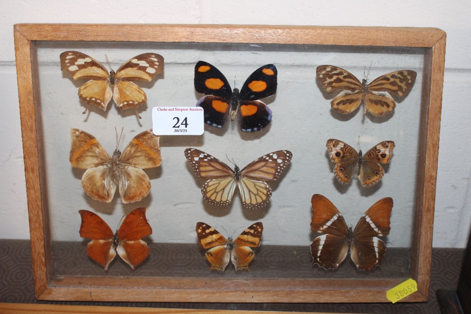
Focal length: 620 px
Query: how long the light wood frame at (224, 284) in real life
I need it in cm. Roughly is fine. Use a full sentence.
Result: At its longest, the light wood frame at (224, 284) measures roughly 34cm.
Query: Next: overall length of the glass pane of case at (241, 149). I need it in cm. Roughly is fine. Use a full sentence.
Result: Measured end to end, the glass pane of case at (241, 149) is approximately 32cm.
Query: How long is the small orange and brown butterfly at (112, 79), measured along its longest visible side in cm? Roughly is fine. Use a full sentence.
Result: The real-world length of the small orange and brown butterfly at (112, 79) comes to approximately 8cm.
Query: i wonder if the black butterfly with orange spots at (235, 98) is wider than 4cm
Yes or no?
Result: Yes.
